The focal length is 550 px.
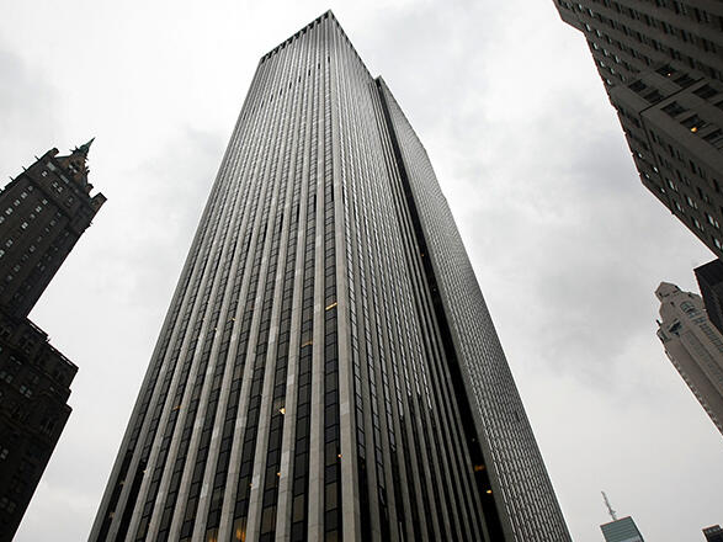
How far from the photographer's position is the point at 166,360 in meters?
70.8

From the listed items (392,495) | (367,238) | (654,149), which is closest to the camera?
(392,495)

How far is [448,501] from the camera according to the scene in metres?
54.0

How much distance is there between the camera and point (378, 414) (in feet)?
164

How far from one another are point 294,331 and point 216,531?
70.5 ft

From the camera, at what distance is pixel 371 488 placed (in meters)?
41.4

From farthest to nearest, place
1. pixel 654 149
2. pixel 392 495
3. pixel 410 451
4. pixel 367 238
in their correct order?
pixel 367 238
pixel 654 149
pixel 410 451
pixel 392 495

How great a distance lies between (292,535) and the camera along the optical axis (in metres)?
39.1

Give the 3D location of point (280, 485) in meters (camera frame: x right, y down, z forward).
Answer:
(-6.48, 16.98, 42.73)

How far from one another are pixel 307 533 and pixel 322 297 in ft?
88.8

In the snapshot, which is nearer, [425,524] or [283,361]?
[425,524]

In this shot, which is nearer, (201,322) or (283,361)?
(283,361)

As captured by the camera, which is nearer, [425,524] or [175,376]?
[425,524]

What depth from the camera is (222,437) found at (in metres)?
51.7

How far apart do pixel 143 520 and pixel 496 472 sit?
163ft

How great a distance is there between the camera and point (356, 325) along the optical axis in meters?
57.7

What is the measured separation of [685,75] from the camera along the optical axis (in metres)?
64.6

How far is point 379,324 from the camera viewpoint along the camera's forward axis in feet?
209

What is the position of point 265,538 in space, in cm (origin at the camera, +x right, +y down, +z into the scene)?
(-716, 1984, 3999)

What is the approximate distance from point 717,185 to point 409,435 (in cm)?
3647

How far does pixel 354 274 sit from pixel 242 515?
3018 cm

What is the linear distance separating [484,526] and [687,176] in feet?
142

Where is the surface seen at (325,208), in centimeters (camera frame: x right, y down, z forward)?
(-523, -887, 7783)
